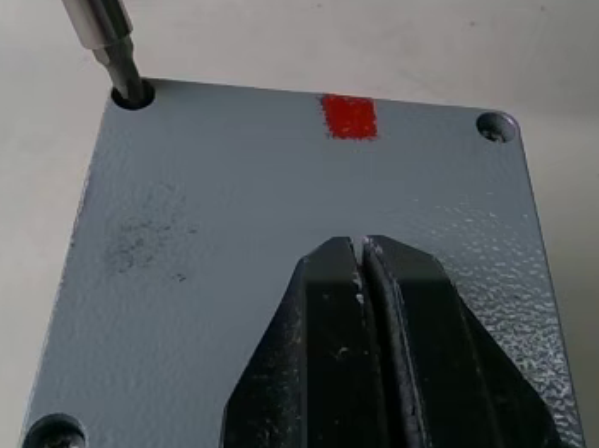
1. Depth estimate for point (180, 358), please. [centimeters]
9.4 centimeters.
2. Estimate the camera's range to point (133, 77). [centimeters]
11.8 centimeters.
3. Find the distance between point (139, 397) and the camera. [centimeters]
9.1 centimeters.
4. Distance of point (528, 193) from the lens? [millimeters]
118 millimeters.
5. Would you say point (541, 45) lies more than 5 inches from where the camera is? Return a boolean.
True
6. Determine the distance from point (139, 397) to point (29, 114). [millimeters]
118 millimeters.
